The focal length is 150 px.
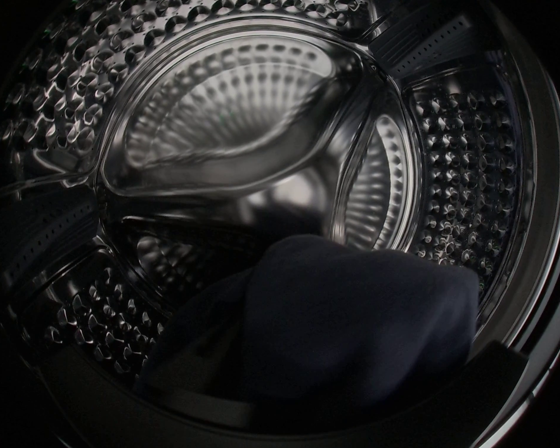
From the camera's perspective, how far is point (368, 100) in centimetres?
15.2

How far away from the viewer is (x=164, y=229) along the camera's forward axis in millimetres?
150

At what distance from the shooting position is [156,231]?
15.1 cm

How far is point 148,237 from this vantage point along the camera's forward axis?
0.511 ft

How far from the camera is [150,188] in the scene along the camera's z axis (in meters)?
0.134

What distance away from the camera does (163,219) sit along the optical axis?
143mm

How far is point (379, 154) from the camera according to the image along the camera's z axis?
18.6 cm
